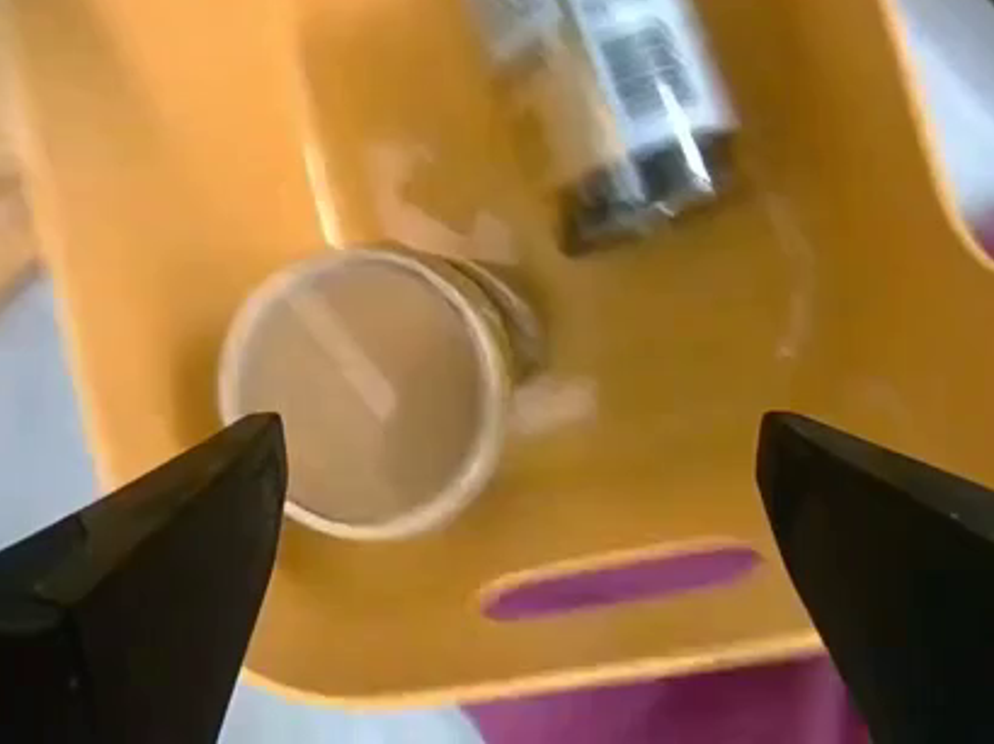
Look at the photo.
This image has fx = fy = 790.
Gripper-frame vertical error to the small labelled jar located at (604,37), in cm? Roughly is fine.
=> 5 cm up
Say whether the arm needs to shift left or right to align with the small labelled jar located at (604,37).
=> right
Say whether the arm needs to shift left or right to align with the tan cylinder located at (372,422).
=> left
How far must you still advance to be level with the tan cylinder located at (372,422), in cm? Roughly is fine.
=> 4 cm
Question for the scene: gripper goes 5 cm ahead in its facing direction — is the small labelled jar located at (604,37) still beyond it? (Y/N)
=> Y
